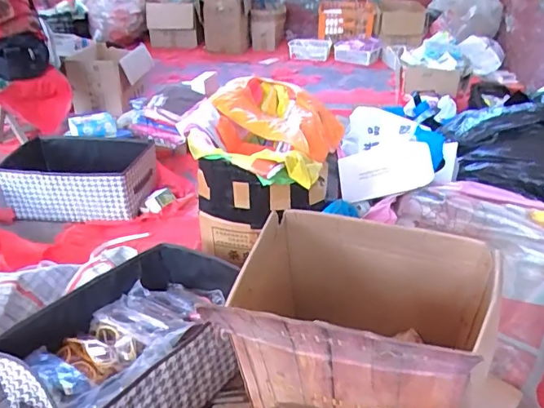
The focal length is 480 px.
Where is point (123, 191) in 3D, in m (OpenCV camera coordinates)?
(-0.497, -0.042, 1.601)

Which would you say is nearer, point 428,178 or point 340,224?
point 340,224

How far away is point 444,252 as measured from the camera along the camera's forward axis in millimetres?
710

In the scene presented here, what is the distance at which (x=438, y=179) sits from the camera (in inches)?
56.34

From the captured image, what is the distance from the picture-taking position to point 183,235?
1.567 m

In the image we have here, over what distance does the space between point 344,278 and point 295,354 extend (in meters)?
0.266

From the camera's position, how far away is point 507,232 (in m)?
0.993

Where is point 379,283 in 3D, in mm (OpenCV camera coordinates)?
(182, 134, 809)

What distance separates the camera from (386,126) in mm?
1558

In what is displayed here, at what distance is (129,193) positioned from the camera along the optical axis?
5.285ft

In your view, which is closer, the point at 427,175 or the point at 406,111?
the point at 427,175

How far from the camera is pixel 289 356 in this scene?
1.962 feet

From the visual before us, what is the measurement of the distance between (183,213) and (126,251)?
0.509m

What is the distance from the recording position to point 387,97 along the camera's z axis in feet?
8.669

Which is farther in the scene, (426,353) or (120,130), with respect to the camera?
(120,130)

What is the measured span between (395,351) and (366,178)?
73.5 centimetres

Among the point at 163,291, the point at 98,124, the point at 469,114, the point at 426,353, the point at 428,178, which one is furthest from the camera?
the point at 98,124

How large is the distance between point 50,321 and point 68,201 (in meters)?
0.765

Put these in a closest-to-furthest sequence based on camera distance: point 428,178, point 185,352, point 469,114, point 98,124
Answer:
1. point 185,352
2. point 428,178
3. point 469,114
4. point 98,124

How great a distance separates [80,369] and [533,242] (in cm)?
92.9

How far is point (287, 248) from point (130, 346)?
0.368 meters

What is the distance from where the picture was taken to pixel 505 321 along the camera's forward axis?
950mm

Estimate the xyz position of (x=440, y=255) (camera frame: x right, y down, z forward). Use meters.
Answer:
(0.253, 0.076, 0.717)
